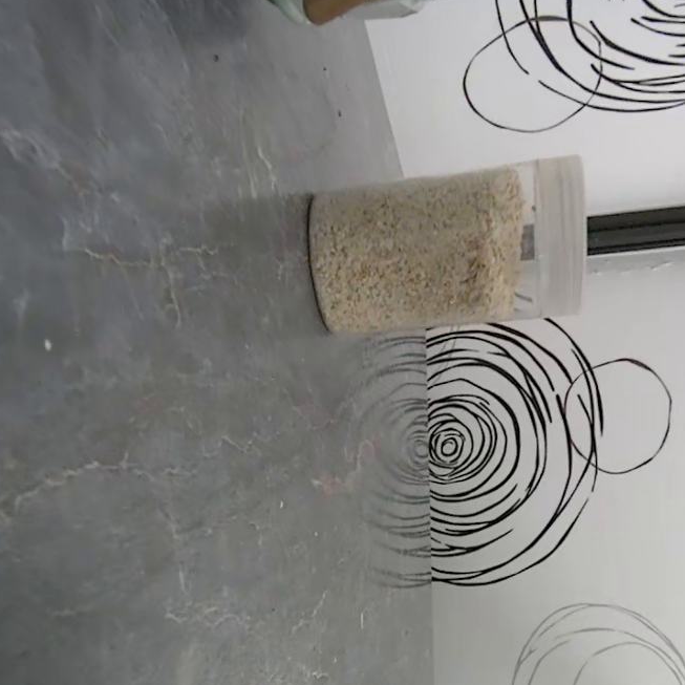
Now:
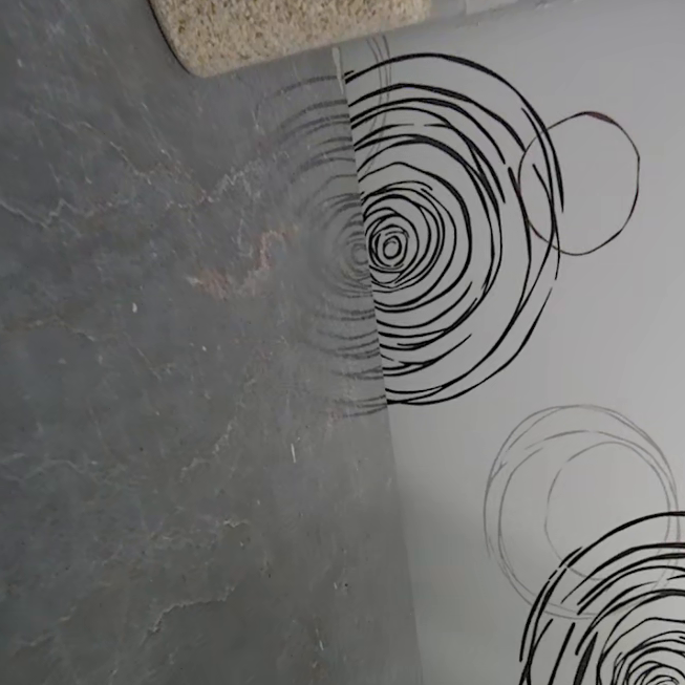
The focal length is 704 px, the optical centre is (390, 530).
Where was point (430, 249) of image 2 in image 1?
[483, 452]
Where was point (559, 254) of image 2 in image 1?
[597, 471]
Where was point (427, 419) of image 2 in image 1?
[465, 598]
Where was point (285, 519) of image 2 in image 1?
[351, 677]
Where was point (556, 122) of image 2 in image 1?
[600, 363]
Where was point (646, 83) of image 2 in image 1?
[680, 341]
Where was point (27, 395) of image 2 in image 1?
[222, 567]
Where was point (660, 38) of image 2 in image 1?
out of view
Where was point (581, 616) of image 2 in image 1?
out of view
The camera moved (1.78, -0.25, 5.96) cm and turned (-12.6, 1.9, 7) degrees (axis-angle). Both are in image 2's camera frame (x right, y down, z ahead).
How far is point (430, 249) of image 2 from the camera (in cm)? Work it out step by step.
Match in image 1: (483, 452)
Lens distortion: small, but non-square pixels can throw off triangulation
Depth by eye ≈ 69.4 cm
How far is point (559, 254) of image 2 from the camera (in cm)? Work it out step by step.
Match in image 1: (597, 471)
Lens distortion: small, but non-square pixels can throw off triangulation
Depth by eye ≈ 67.7 cm
